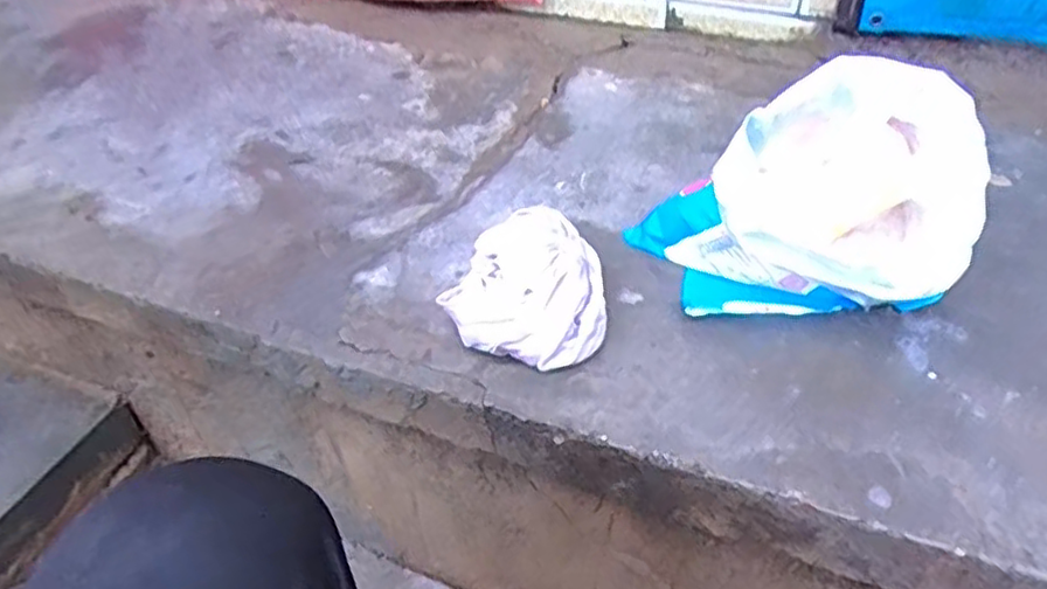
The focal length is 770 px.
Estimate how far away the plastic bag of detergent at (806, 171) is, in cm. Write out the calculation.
Edges: (623, 231), (982, 231)
Actual size ~ 26.0 cm
Size in the image = 982 - 623 = 359 px
Distance from the camera = focal length * actual size / size in the image = 770 * 26.0 / 359 = 55.8 cm
